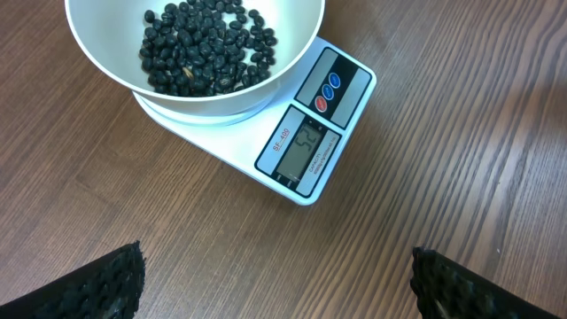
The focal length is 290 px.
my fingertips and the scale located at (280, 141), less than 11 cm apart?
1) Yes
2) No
2)
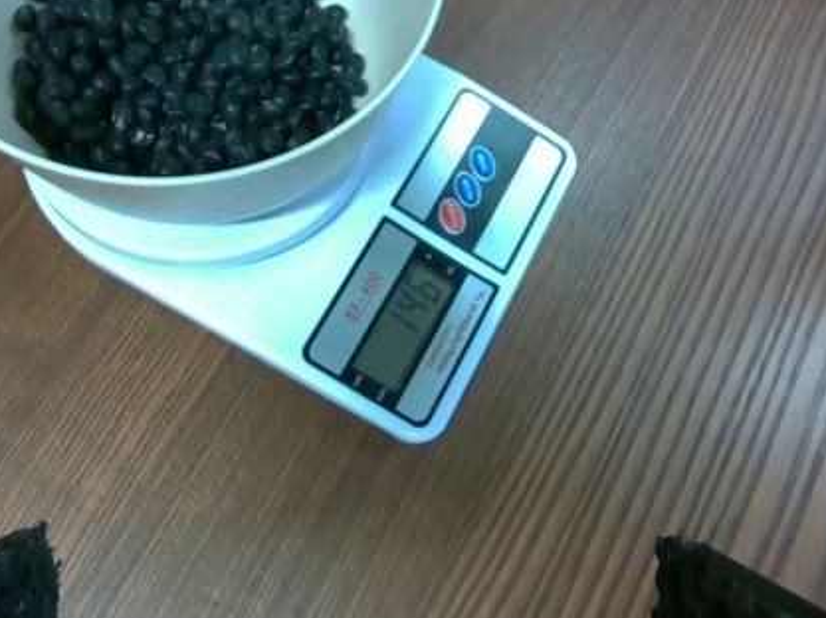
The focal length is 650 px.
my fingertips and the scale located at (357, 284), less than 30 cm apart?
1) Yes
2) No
1)
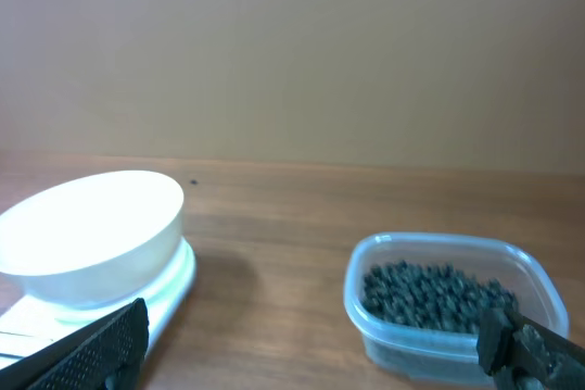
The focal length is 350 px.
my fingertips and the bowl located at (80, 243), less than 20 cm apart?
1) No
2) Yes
1)
